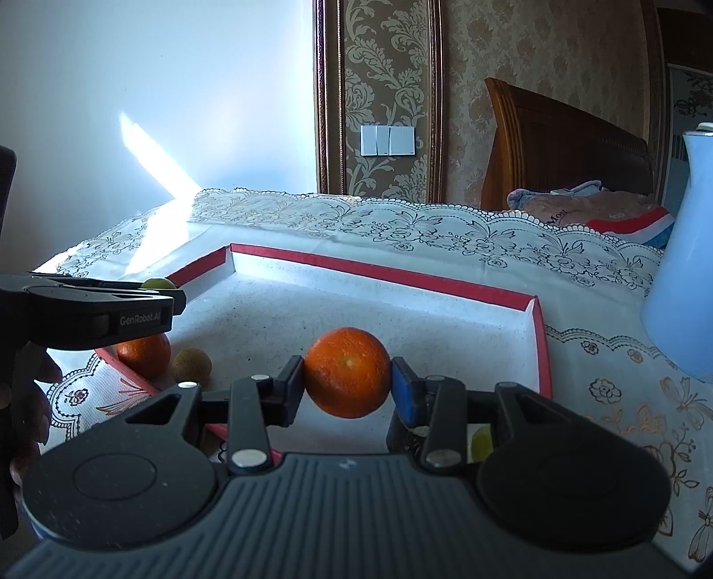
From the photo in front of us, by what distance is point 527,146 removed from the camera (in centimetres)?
100.7

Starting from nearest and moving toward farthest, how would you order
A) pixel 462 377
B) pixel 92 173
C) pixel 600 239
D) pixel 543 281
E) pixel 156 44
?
1. pixel 462 377
2. pixel 543 281
3. pixel 600 239
4. pixel 156 44
5. pixel 92 173

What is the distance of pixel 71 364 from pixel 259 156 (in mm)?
783

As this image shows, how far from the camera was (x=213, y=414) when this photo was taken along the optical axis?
3.29 inches

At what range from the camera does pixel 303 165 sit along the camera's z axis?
91.3cm

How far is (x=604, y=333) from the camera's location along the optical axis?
24.1cm

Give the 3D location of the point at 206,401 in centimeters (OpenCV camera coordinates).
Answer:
(-3.9, 3.3, 8.2)

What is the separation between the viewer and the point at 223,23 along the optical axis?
657 mm

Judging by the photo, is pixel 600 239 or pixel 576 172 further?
pixel 576 172

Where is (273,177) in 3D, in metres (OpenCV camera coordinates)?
(-0.209, -0.300, 0.909)

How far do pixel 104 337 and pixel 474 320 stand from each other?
0.26 metres

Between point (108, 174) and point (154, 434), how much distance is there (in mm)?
988

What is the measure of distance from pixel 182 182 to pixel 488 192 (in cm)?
103.0

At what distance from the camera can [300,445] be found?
0.565 feet

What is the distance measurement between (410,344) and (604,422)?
16.2 centimetres

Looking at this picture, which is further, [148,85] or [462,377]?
[148,85]

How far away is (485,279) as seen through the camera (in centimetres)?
34.1

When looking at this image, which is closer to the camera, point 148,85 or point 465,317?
point 465,317

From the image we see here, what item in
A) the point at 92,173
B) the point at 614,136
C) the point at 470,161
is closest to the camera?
the point at 92,173

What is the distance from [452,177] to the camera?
1.09 metres

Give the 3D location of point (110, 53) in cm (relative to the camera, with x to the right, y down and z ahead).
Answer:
(-65.9, -63.6, 57.6)

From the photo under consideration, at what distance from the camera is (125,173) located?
754 mm

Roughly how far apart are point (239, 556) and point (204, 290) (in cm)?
32.2
